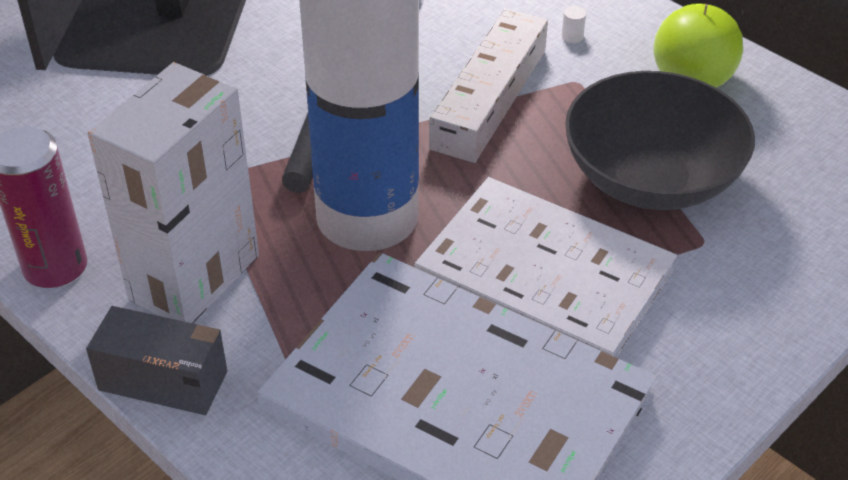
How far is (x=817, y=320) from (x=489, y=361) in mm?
271

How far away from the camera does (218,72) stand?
1.230 meters

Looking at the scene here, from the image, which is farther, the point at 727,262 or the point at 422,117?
the point at 422,117

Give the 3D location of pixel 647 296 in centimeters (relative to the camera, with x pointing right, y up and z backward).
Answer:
(17.7, -4.5, -100.5)

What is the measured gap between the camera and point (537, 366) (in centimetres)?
95.3

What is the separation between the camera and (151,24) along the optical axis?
4.157 feet

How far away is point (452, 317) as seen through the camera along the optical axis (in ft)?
3.235

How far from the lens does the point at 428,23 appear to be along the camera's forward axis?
1.287m

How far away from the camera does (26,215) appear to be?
0.967m

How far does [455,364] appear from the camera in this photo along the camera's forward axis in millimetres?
954

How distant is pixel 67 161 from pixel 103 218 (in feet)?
0.280

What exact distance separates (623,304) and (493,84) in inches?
10.45

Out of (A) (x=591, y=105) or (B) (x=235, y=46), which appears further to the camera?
(B) (x=235, y=46)

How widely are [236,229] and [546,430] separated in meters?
0.294

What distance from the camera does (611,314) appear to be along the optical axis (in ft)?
3.253

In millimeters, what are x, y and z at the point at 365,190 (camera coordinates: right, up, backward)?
(-47, 39, -1012)

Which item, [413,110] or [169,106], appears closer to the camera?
[169,106]
